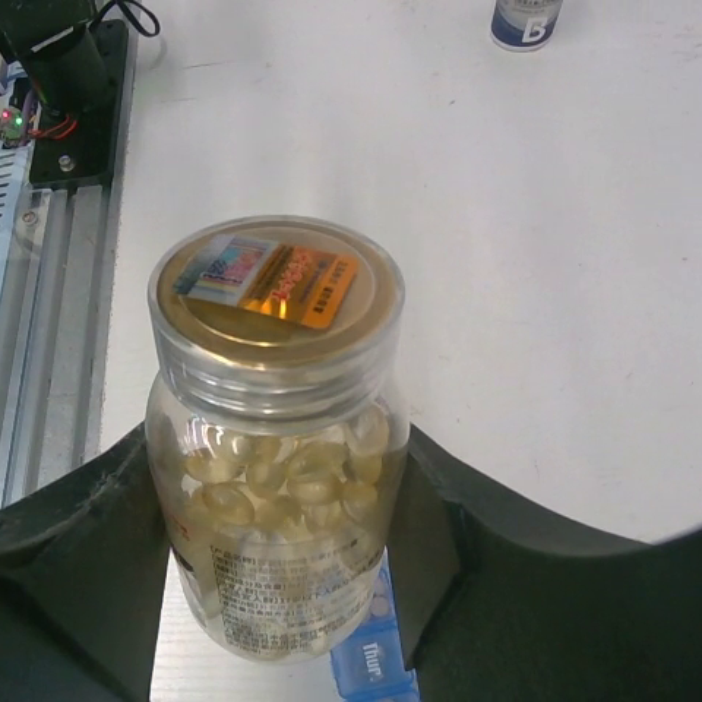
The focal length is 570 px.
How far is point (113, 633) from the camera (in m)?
0.088
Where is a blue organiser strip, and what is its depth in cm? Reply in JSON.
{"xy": [369, 672], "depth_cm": 27.8}
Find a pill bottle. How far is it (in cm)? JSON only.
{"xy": [278, 427], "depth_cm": 8.7}
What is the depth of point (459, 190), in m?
0.422
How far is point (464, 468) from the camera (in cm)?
10.2
